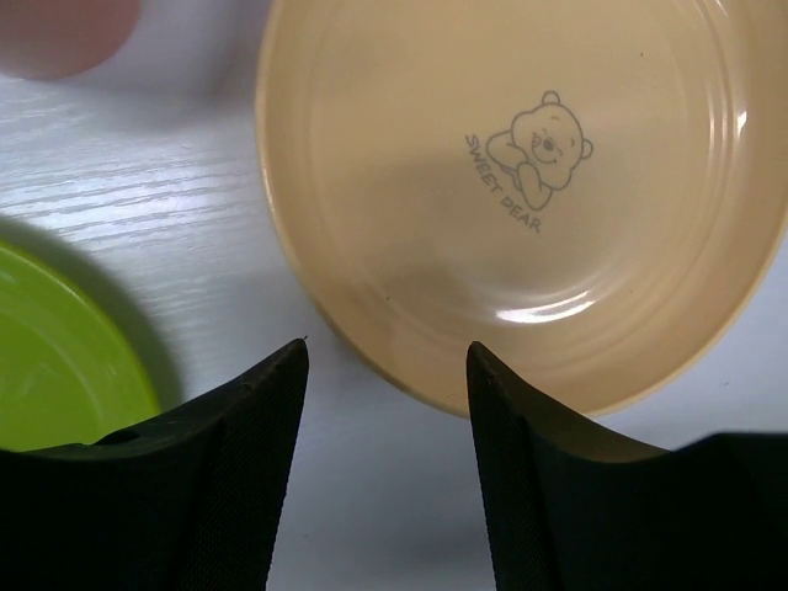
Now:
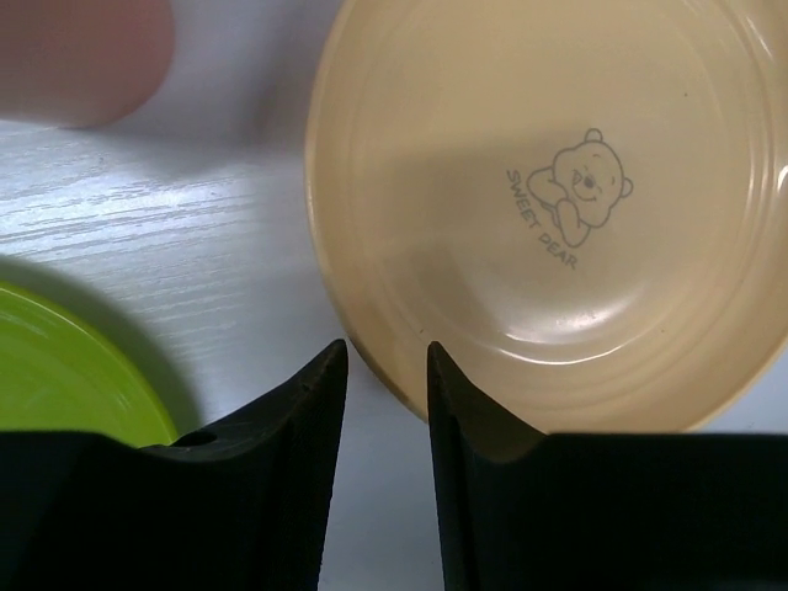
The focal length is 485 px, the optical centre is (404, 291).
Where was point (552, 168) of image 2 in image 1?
[510, 131]
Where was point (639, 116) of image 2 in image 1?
[598, 81]
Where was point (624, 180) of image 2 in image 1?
[584, 141]
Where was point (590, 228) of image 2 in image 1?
[552, 190]
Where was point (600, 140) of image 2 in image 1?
[557, 103]
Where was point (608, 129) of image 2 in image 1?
[568, 93]
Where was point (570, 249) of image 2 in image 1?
[533, 212]
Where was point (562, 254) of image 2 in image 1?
[525, 217]
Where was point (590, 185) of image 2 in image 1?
[550, 147]
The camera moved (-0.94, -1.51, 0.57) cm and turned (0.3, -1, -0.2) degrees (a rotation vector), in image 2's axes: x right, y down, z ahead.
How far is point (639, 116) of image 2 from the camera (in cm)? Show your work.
In image 1: (598, 81)
Lens distortion: small
Without the rotation = (598, 81) rotated by (-0.3, 1, 0.2) degrees = (608, 83)
Shift in y = 83 - 116 = -33 px
Pixels from centre = 83 - 291 = -208 px
Depth = (focal length · move down - pixels from centre · move ahead) / shift = (485 · (-1.51) - (-208) · 0.57) / (-33) = (-732.35 - (-118.56)) / (-33) = -613.79 / (-33) = 18.6 cm
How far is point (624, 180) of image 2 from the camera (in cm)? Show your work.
In image 1: (584, 141)
Lens distortion: small
Without the rotation = (584, 141) rotated by (-0.3, 1, 0.2) degrees = (594, 143)
Shift in y = 143 - 180 = -37 px
Pixels from centre = 143 - 291 = -148 px
Depth = (focal length · move down - pixels from centre · move ahead) / shift = (485 · (-1.51) - (-148) · 0.57) / (-37) = (-732.35 - (-84.36)) / (-37) = -647.99 / (-37) = 17.5 cm
